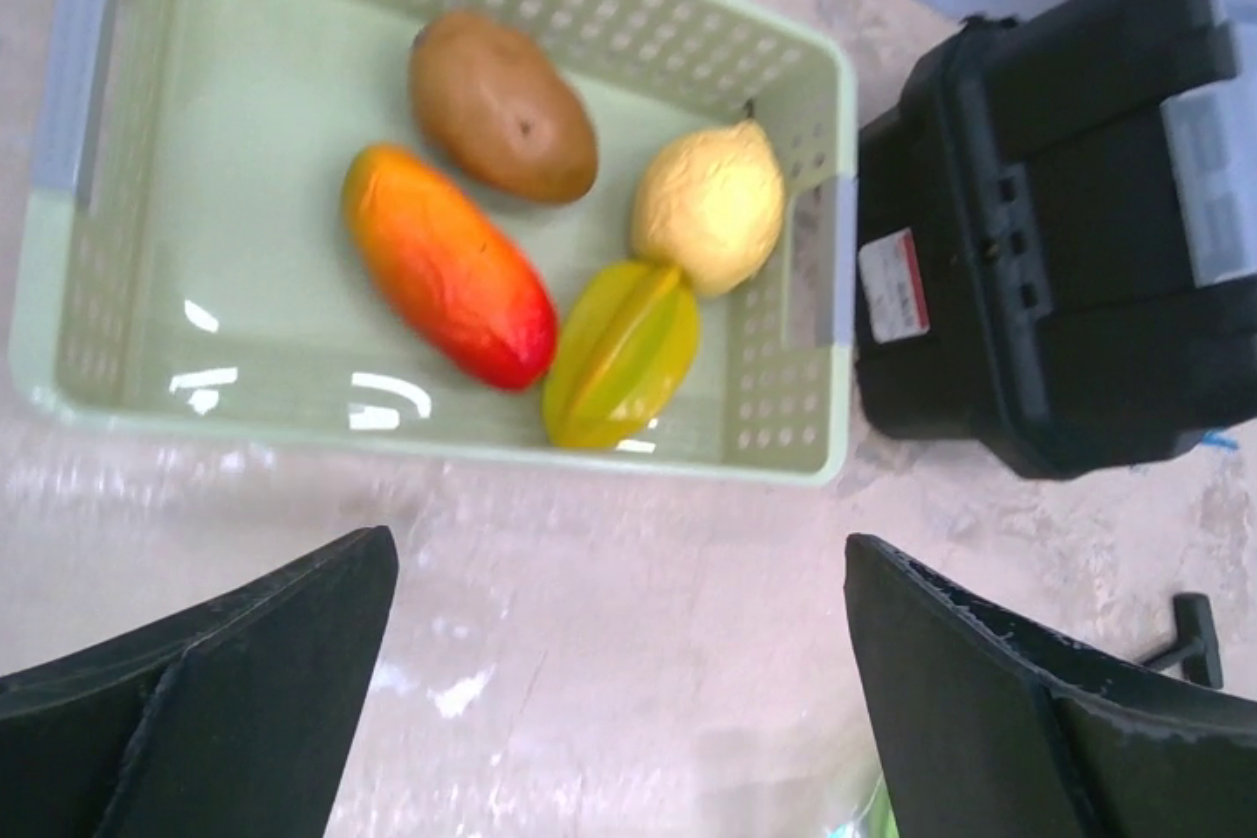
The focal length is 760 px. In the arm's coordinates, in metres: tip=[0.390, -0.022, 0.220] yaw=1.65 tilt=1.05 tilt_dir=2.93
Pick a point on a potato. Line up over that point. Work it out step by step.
Potato: at (498, 109)
Spot straight below the gripper: (423, 534)
Error right in the image ≈ 0.009 m
Error up in the image ≈ 0.170 m
Image right, in the arm's axes = (cos(yaw), sin(yaw)) = (cos(1.65), sin(1.65)) = (-0.079, 0.997)
Image up, in the arm's axes = (-sin(yaw), cos(yaw)) = (-0.997, -0.079)
Move = error right × image right + error up × image up = 0.009 × (-0.079, 0.997) + 0.170 × (-0.997, -0.079) = (-0.170, -0.004) m
Target = tip + move = (0.390, -0.022) + (-0.170, -0.004) = (0.220, -0.026) m
Length of the move = √((-0.170)² + (-0.004)²) = 0.170 m
Lined up before moving (within 0.02 m)? 0.170 ≥ 0.02, so no
